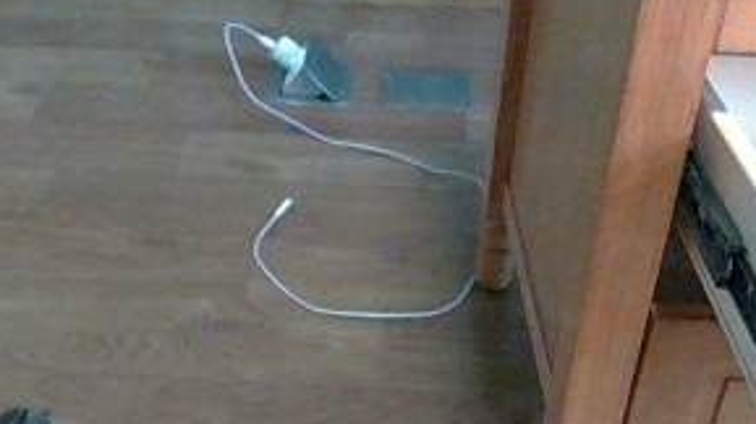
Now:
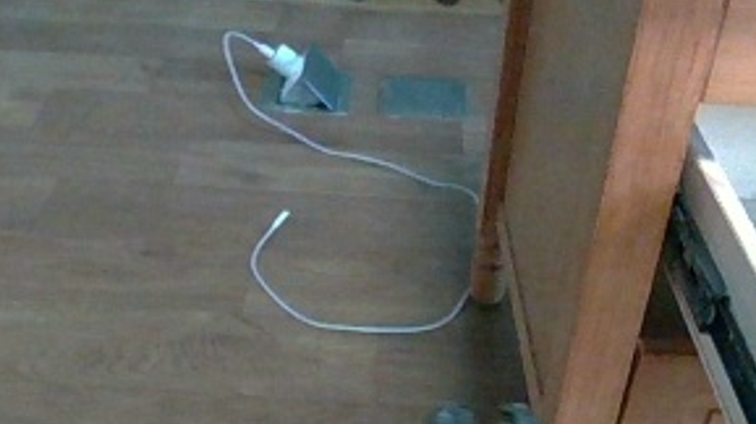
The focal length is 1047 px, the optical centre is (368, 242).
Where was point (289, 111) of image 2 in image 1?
[291, 102]
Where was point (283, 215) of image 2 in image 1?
[286, 204]
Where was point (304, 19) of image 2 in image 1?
[306, 13]
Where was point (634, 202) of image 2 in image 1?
[645, 158]
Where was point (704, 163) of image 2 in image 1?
[718, 116]
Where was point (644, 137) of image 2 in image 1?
[656, 89]
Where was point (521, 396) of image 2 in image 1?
[531, 374]
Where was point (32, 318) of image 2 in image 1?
[32, 306]
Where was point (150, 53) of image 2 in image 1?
[151, 47]
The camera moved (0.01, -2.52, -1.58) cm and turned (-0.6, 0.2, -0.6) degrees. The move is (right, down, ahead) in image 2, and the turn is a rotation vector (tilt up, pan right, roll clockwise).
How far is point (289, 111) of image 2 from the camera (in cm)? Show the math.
In image 1: (291, 102)
Lens distortion: small
Corrected for the turn = (291, 102) rotated by (0.6, -0.2, 0.6) degrees = (289, 90)
Parallax in y = 90 - 111 = -21 px
Pixels from centre = 90 - 242 = -152 px
Depth = (focal length * move down - pixels from centre * move ahead) / parallax = (1047 * (-2.52) - (-152) * (-1.58)) / (-21) = (-2638.44 - 240.16) / (-21) = -2878.6 / (-21) = 137.1 cm
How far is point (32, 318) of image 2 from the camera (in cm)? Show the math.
In image 1: (32, 306)
Lens distortion: small
Corrected for the turn = (32, 306) rotated by (0.6, -0.2, 0.6) degrees = (28, 292)
Parallax in y = 292 - 318 = -26 px
Pixels from centre = 292 - 242 = 50 px
Depth = (focal length * move down - pixels from centre * move ahead) / parallax = (1047 * (-2.52) - 50 * (-1.58)) / (-26) = (-2638.44 - (-79)) / (-26) = -2559.44 / (-26) = 98.4 cm
